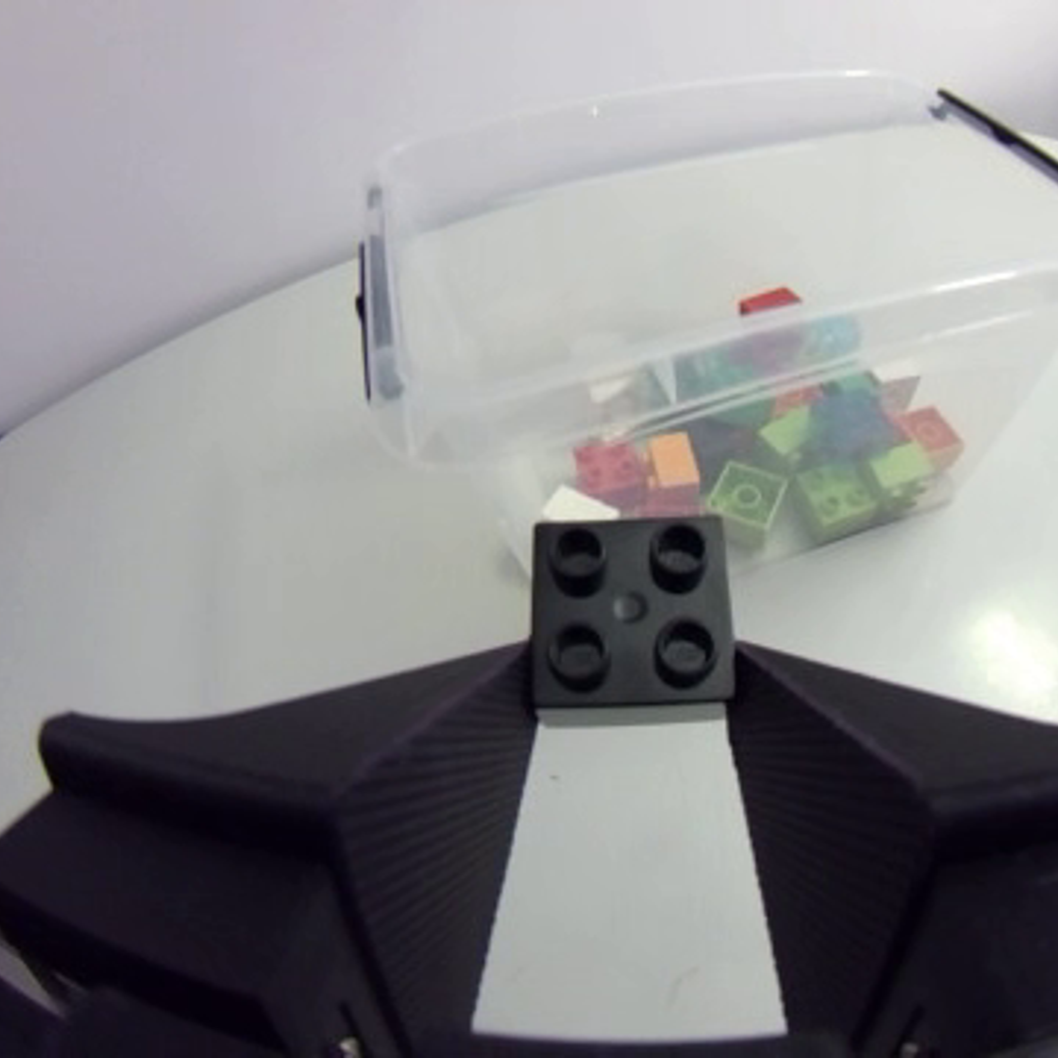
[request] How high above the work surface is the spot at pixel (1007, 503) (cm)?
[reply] Its height is 0.0 centimetres.
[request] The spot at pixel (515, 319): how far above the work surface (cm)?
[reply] Its height is 7.5 centimetres.
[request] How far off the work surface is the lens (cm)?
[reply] The camera is at 28.2 centimetres.
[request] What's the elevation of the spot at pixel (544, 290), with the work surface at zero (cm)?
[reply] Its height is 8.6 centimetres.
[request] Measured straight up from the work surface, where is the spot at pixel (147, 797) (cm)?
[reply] It's 24.1 centimetres up.
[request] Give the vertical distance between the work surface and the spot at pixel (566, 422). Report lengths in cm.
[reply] Its height is 16.7 centimetres.
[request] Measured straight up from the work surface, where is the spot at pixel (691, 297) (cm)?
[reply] It's 5.7 centimetres up.
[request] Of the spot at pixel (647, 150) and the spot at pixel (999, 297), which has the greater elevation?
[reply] The spot at pixel (999, 297) is higher.
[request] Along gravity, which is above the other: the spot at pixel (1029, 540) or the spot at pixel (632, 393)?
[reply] It's the spot at pixel (632, 393).
